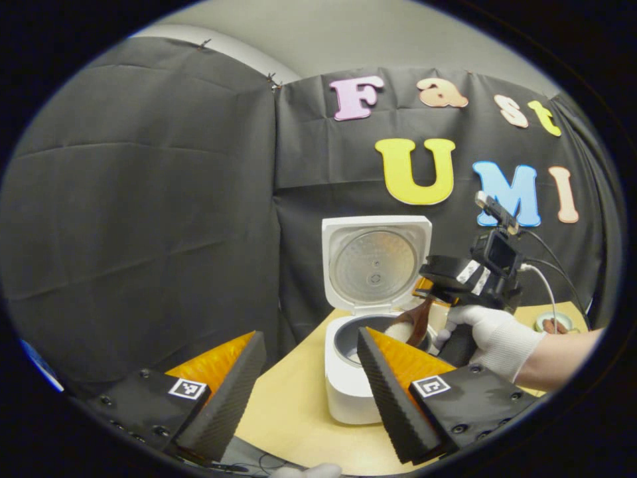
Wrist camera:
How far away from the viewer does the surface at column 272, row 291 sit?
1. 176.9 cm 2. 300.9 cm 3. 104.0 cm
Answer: 3
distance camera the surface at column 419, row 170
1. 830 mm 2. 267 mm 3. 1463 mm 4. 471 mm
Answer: 1
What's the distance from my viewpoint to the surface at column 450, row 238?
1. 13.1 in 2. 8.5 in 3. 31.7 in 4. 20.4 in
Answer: 3
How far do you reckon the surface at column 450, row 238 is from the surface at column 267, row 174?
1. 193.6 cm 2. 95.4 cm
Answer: 2
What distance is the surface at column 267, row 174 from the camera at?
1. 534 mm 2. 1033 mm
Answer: 2
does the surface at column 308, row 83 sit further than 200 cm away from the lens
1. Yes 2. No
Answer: 2
